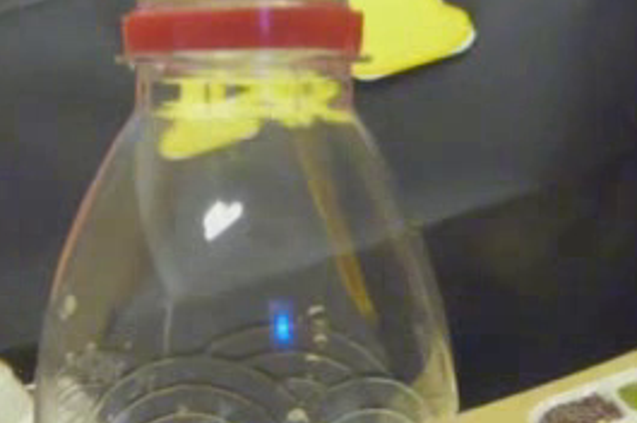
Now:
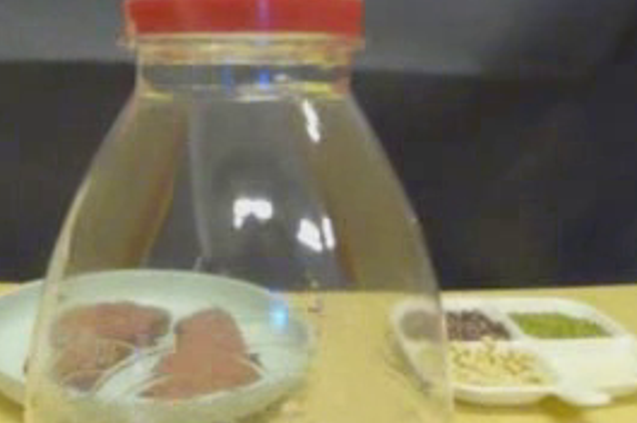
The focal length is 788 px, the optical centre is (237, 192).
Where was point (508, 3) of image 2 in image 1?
[550, 109]
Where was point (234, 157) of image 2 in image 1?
moved
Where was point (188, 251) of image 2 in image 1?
moved
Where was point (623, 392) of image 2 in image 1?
out of view
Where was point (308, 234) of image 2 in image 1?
moved
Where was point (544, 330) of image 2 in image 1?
out of view
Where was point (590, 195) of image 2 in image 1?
out of view
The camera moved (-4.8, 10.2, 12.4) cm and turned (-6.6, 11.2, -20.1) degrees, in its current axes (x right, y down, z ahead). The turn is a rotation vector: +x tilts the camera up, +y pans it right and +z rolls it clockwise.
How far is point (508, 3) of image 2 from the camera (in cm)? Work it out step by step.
Same point in image 1: (550, 109)
Lens distortion: too large to triangulate
Depth by eye ≈ 67.0 cm
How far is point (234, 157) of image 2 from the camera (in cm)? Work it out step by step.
Same point in image 1: it moved, so can't triangulate
Depth by eye ≈ 9.2 cm
